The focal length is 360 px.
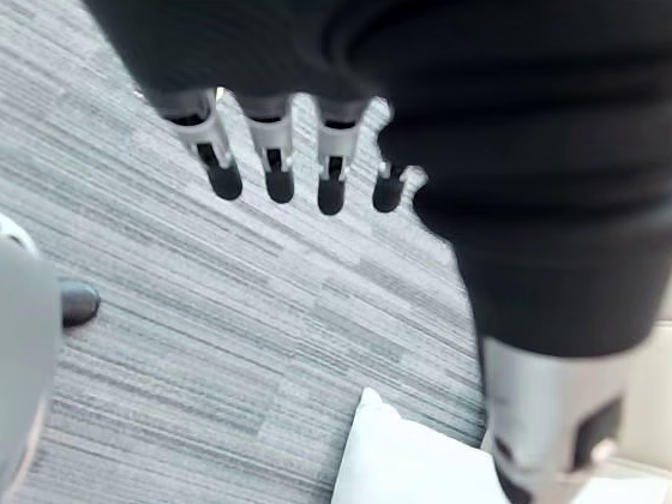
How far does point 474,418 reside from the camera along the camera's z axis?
67.9 centimetres

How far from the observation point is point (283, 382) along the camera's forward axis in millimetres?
553

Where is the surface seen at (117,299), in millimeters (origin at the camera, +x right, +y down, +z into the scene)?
(-302, 66, 493)

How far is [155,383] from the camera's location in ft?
1.612

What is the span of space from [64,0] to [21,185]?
0.279 m

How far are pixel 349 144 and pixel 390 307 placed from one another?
52.3cm

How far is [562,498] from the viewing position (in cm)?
8.2

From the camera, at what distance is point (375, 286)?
2.121 ft

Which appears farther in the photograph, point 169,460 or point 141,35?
point 169,460

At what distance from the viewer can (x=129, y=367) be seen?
48.4 cm

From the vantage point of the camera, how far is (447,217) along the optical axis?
0.201ft

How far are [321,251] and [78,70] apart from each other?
1.426 ft

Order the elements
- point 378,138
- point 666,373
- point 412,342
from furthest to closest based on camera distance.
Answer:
point 412,342 → point 666,373 → point 378,138

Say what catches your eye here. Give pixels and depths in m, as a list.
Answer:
- white cushion (419,489): 0.462 m

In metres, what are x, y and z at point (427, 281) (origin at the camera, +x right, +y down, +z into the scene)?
(0.175, 0.057, 0.692)

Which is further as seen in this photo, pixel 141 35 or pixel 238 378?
pixel 238 378

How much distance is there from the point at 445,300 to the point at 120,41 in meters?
0.689

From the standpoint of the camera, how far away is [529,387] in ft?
0.211
